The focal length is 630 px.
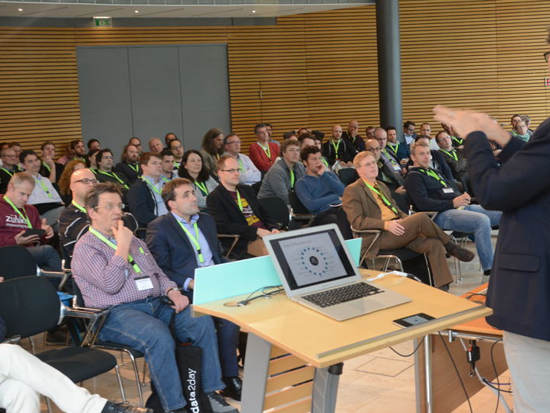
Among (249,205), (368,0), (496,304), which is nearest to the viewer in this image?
(496,304)

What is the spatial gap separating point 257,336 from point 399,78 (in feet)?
31.3

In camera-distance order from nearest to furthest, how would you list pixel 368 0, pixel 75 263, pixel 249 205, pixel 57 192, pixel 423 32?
pixel 75 263, pixel 249 205, pixel 57 192, pixel 368 0, pixel 423 32

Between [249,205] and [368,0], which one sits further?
[368,0]

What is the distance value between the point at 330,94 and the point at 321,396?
451 inches

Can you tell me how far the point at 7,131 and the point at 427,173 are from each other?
24.9ft

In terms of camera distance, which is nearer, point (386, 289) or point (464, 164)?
point (386, 289)

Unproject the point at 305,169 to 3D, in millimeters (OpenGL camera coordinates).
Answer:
(355, 431, -7449)

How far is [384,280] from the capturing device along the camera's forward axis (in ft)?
8.00

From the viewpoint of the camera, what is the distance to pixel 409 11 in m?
13.1

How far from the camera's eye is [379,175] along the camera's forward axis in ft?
29.9

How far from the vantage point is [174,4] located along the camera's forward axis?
9.92m

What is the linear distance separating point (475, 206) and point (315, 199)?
64.7 inches

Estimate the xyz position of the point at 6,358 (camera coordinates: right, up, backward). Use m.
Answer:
(-1.14, -0.64, -2.66)

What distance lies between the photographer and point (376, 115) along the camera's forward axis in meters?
13.4

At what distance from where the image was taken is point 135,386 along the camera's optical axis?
3841 millimetres

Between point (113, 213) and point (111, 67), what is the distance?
882cm

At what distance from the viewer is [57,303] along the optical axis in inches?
133

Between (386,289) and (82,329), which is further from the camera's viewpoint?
(82,329)

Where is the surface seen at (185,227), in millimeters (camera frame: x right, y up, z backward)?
(-563, -134, -3955)

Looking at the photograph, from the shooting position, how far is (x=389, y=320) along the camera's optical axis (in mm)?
1945

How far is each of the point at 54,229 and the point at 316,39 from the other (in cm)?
815

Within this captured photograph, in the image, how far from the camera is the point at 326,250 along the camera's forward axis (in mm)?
2371
